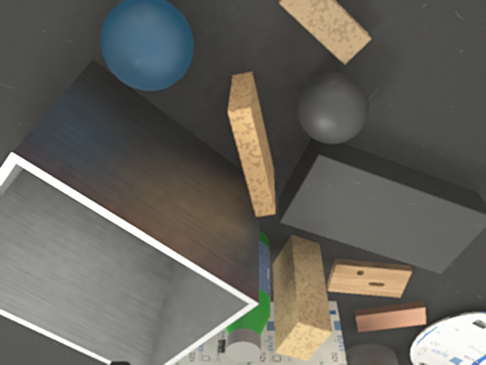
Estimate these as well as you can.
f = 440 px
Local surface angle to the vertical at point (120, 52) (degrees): 67
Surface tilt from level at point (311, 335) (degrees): 0
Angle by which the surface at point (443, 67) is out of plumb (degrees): 90
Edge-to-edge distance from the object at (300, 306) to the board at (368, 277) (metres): 0.027
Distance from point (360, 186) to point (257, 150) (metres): 0.109
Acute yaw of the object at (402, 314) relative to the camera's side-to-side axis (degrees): 14
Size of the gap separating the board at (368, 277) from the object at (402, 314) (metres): 0.024
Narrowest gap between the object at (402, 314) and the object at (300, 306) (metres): 0.098
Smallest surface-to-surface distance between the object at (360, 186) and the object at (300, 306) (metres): 0.040
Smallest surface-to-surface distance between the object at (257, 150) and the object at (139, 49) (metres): 0.037
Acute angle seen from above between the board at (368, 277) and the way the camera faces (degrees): 88
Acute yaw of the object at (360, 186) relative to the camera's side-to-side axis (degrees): 21
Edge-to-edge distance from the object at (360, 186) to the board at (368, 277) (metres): 0.031
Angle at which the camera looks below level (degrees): 54
